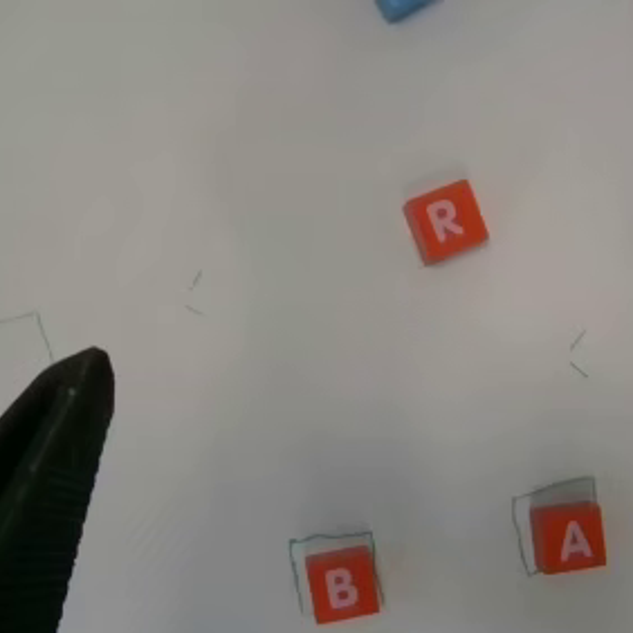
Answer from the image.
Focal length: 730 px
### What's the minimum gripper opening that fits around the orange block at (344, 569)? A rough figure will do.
0.03 m

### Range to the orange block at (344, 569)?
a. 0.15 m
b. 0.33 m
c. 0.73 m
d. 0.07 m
b

